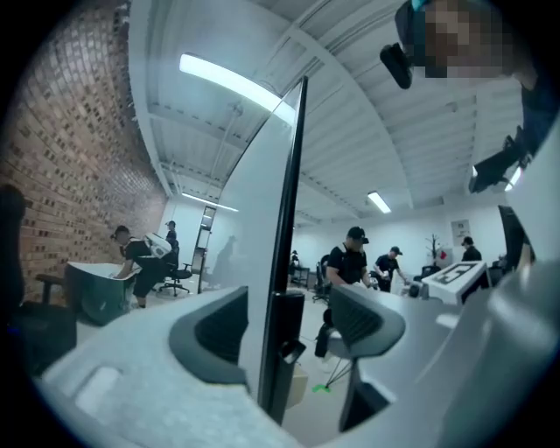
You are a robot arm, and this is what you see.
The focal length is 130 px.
the surface at [392, 240] camera range: 268 centimeters
viewer distance to the surface at [393, 208]: 288 centimeters
measured depth of the surface at [386, 184]: 215 centimeters
